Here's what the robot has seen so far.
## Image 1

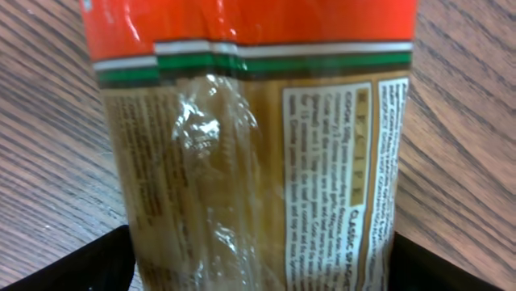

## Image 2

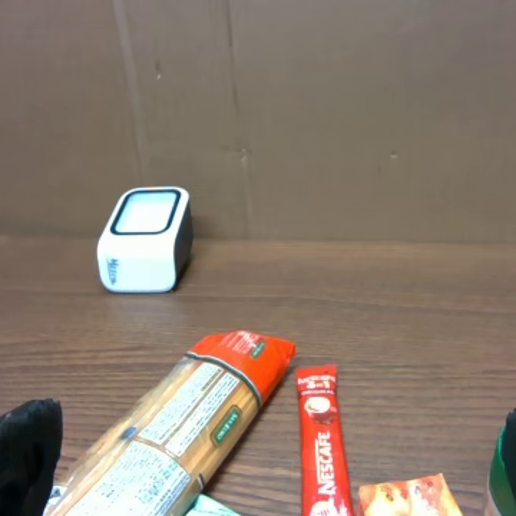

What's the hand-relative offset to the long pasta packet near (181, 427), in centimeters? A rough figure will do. 6cm left; 15cm down; 15cm forward
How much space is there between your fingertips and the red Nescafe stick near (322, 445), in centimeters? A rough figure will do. ~23cm
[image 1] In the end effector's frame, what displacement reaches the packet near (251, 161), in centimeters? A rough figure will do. 0cm left; 4cm up; 2cm back
